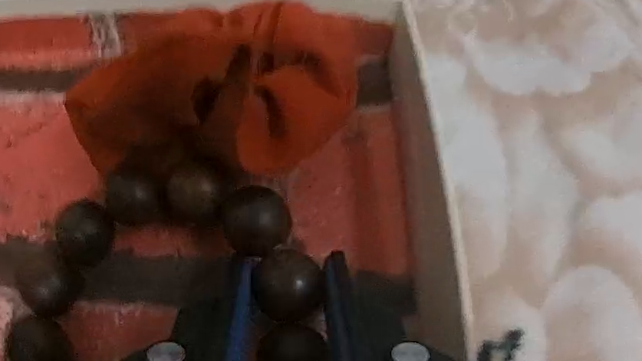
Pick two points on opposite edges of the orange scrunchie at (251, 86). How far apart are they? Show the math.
True size: about 8.2 cm
Edge pixels: (72, 87), (355, 87)
Size in the image = 355 - 72 = 283 px
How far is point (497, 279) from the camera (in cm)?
13.8
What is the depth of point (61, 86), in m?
0.179
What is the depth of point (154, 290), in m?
0.133
